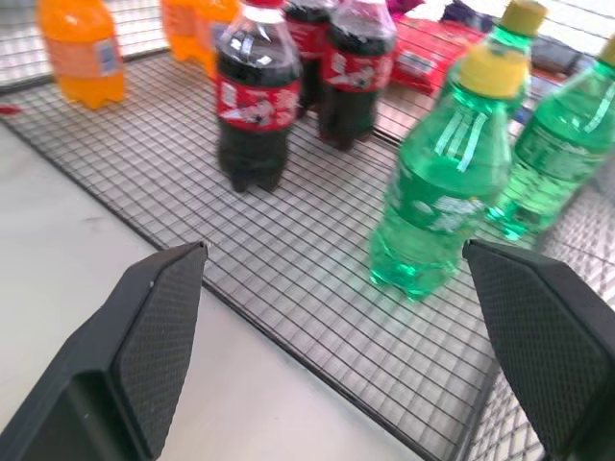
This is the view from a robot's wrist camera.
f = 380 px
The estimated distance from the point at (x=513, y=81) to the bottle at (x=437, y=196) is 2.4 inches.
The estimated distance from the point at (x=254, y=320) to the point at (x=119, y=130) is 9.5 inches.
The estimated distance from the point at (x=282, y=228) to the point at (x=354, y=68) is 5.9 inches.
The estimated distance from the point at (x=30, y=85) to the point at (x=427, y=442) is 18.6 inches.
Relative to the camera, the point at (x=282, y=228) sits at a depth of 11.9 inches.
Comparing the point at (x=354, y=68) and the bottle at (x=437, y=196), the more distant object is the point at (x=354, y=68).
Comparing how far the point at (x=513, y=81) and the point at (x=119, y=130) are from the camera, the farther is the point at (x=119, y=130).
